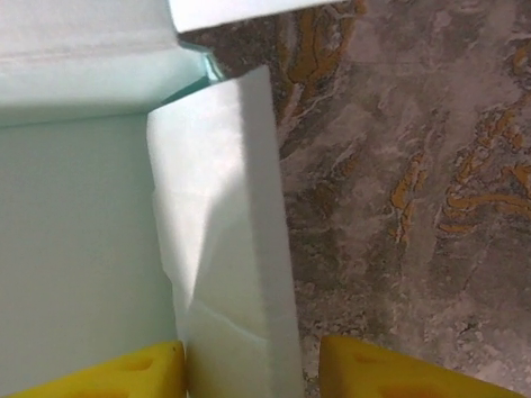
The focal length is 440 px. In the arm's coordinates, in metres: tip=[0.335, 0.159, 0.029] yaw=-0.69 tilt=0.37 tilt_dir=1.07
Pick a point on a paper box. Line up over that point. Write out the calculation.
Paper box: at (86, 215)
Where the gripper would land: (253, 360)
Error right in the image ~ -0.040 m
Error up in the image ~ 0.030 m
Image right, in the arm's axes = (cos(yaw), sin(yaw)) = (cos(-0.69), sin(-0.69)) = (0.771, -0.637)
Image up, in the arm's axes = (-sin(yaw), cos(yaw)) = (0.637, 0.771)
Move = error right * image right + error up * image up = -0.040 * (0.771, -0.637) + 0.030 * (0.637, 0.771) = (-0.012, 0.049) m
Target = tip + move = (0.335, 0.159) + (-0.012, 0.049) = (0.323, 0.208) m
Distance to move = sqrt((-0.012)**2 + 0.049**2) = 0.050 m
Lined up already (within 0.02 m)? 0.050 >= 0.02, so no
